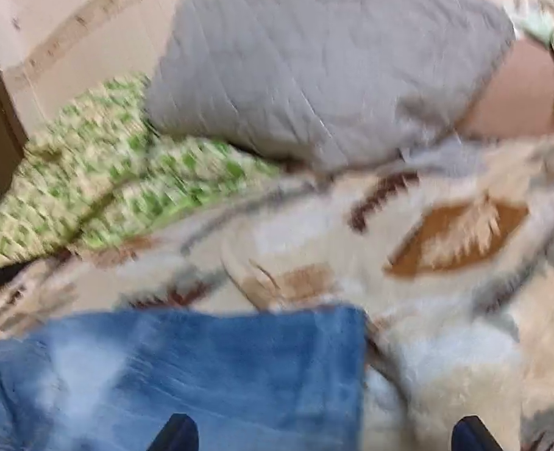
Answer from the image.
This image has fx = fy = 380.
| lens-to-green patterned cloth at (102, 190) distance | 570 mm |
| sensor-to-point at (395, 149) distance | 429 mm |
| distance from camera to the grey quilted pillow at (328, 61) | 453 mm |
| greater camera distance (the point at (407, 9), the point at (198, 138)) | the point at (198, 138) |
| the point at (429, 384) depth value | 135 mm |
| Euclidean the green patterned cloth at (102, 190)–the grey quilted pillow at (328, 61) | 391 mm |
